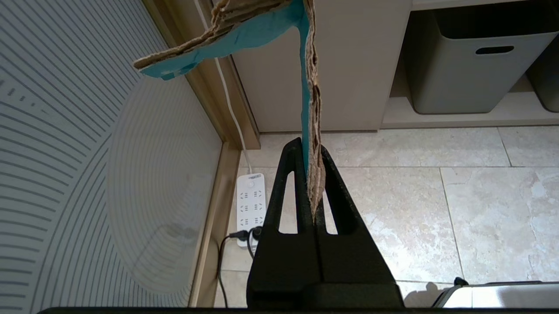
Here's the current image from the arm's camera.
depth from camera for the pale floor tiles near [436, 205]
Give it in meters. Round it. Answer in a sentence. The camera sees the pale floor tiles near [436, 205] at a depth of 0.79 meters.
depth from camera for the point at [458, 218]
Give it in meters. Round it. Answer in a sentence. The camera sees the point at [458, 218] at a depth of 0.76 meters.
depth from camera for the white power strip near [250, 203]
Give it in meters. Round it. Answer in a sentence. The camera sees the white power strip near [250, 203] at a depth of 0.84 meters.
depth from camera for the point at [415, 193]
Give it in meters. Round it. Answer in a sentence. The camera sees the point at [415, 193] at a depth of 0.81 meters.
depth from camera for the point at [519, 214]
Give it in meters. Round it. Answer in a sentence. The camera sees the point at [519, 214] at a depth of 0.74 meters.
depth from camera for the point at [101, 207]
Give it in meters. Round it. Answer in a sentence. The camera sees the point at [101, 207] at a depth of 0.40 meters.
